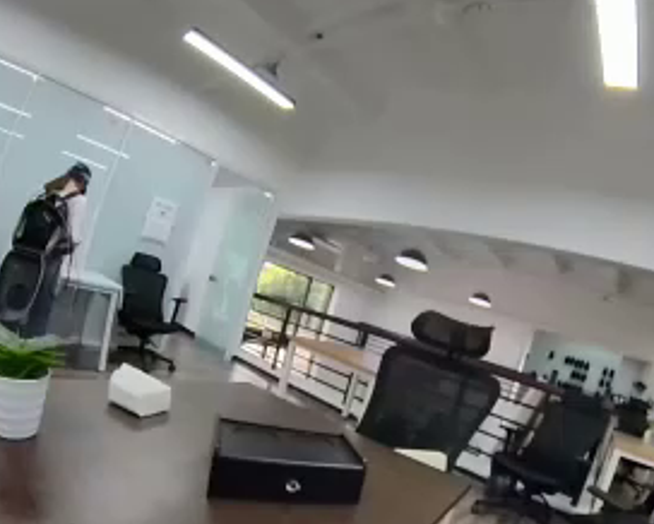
Query: From the camera's point of view, which is nearer: point (441, 116) or the black box at (287, 460)? Answer in a sentence.
Result: Comparing point (441, 116) and the black box at (287, 460), the smaller distance from the camera belongs to the black box at (287, 460).
Query: Along the viewing direction, how far away is point (188, 330)? No need to be exact. Answer in a sentence.
Result: Looking through the camera, point (188, 330) is about 17 ft away.
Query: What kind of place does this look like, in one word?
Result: Office
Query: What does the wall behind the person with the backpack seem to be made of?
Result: It seems to be made of glass panels.
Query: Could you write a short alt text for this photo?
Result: A tilted view of a dark table holding a black box, a white box and a potted plant, with a person wearing a backpack in the background.
Query: point (282, 280) further than 30 ft from cam
Result: no
